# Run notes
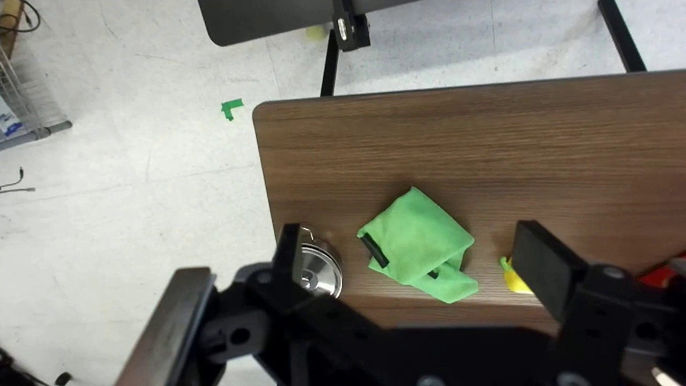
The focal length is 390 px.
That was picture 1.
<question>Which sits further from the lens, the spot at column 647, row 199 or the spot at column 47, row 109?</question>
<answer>The spot at column 47, row 109</answer>
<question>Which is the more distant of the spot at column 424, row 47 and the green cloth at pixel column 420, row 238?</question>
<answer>The spot at column 424, row 47</answer>
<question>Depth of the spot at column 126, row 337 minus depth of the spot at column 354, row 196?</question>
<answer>134.2 centimetres</answer>
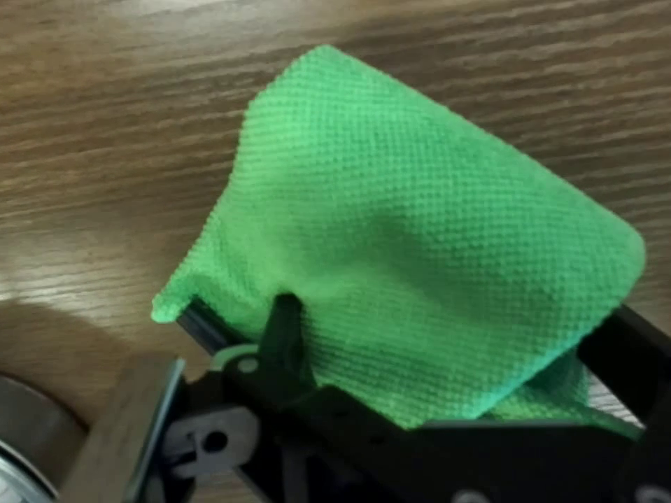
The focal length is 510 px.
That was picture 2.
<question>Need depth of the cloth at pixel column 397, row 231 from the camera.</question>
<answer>12.6 centimetres</answer>
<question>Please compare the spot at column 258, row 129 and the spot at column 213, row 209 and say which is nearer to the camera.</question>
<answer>The spot at column 258, row 129</answer>
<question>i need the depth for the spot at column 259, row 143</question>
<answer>13.7 centimetres</answer>
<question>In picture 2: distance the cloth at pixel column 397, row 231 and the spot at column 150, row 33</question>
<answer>9.0 centimetres</answer>
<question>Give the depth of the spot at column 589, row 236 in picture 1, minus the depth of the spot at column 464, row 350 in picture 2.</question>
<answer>34.4 centimetres</answer>
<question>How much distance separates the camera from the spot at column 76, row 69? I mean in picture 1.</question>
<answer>133.4 centimetres</answer>
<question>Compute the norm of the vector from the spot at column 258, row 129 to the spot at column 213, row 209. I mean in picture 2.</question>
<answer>3.6 centimetres</answer>
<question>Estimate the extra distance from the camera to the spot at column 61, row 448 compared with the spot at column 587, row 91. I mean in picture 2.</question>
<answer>3.4 centimetres</answer>
